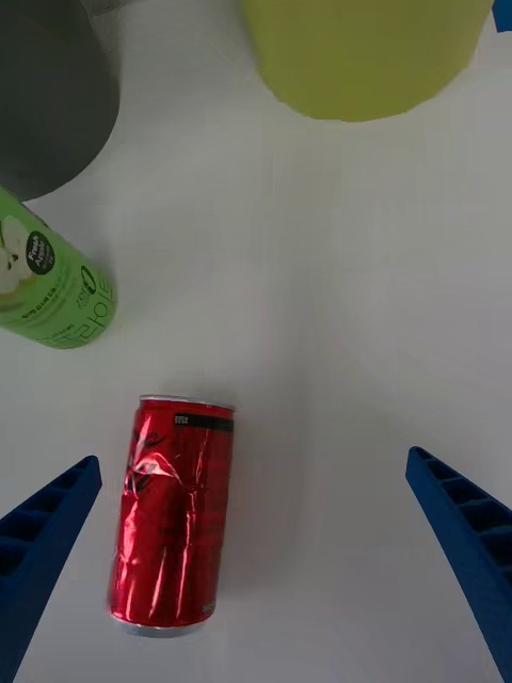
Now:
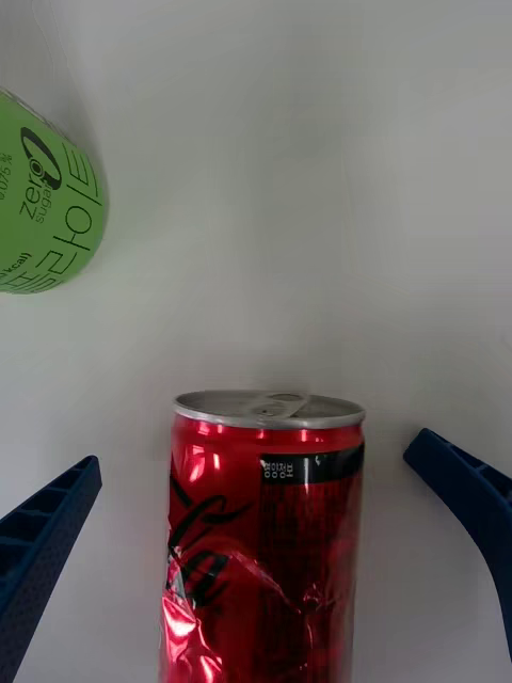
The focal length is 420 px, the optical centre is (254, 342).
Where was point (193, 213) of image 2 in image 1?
[163, 310]
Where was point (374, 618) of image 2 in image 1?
[247, 544]
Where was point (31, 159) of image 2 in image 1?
[84, 279]
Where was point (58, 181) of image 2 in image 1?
[94, 290]
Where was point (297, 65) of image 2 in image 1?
[223, 239]
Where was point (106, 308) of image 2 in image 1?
[108, 360]
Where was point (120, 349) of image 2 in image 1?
[114, 383]
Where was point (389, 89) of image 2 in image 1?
[268, 253]
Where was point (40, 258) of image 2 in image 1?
[77, 328]
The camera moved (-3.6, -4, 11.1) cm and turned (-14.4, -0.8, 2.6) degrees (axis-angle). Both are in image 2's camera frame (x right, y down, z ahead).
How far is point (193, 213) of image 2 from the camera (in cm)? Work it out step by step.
Same point in image 1: (163, 310)
Lens distortion: small
Corrected for the turn = (163, 310) rotated by (14.4, 0.8, -2.6) degrees = (161, 204)
Shift in x = 161 - 193 = -32 px
Pixels from centre = 161 - 254 = -93 px
Depth = (focal length · move right - pixels from centre · move ahead) / shift = (420 · (-3.6) - (-93) · 11.1) / (-32) = (-1512 - (-1032.3)) / (-32) = -479.7 / (-32) = 15.0 cm
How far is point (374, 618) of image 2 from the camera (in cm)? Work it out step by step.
Same point in image 1: (247, 544)
Lens distortion: small
Corrected for the turn = (247, 544) rotated by (14.4, 0.8, -2.6) degrees = (259, 426)
Shift in y = 426 - 618 = -192 px
Pixels from centre = 426 - 342 = 84 px
Depth = (focal length · move down - pixels from centre · move ahead) / shift = (420 · (-4) - 84 · 11.1) / (-192) = (-1680 - 932.4) / (-192) = -2612.4 / (-192) = 13.6 cm
